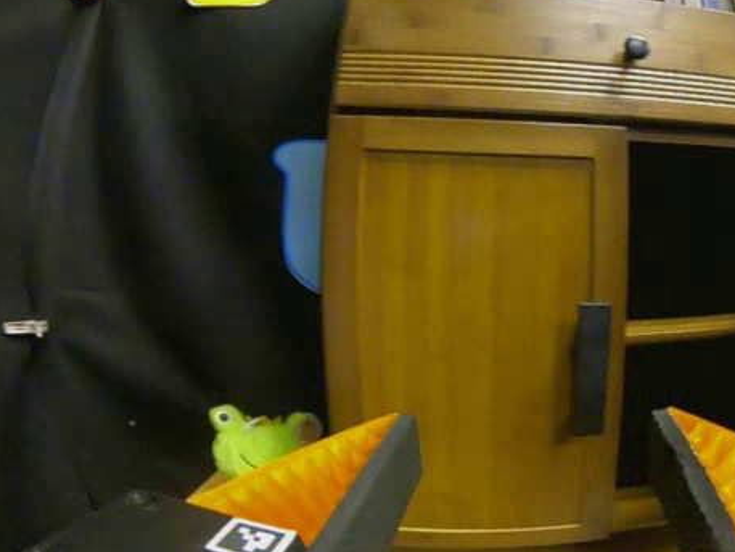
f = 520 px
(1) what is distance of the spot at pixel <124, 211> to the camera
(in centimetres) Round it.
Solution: 93 centimetres
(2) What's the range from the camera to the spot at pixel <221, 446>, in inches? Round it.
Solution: 24 inches
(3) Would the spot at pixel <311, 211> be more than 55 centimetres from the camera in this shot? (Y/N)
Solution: Y
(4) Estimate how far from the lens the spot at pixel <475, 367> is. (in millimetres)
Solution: 482 millimetres
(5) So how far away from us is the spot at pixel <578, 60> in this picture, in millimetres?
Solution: 421 millimetres
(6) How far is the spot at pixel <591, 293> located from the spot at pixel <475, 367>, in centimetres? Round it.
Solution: 14 centimetres
